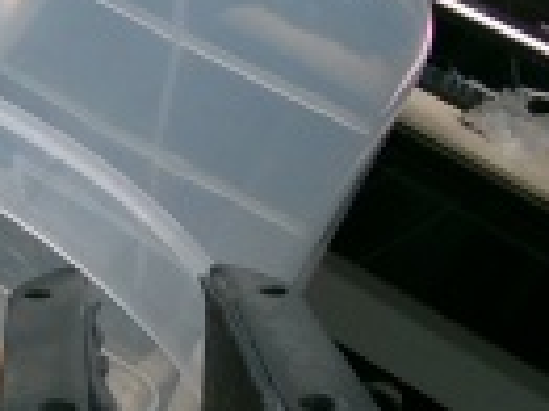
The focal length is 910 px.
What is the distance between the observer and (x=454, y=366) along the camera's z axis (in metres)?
1.689

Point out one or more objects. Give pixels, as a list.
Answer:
- box (140, 333)

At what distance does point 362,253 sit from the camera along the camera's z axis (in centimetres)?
193.4

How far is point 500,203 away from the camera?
1.098 metres

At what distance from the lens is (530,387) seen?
1661mm
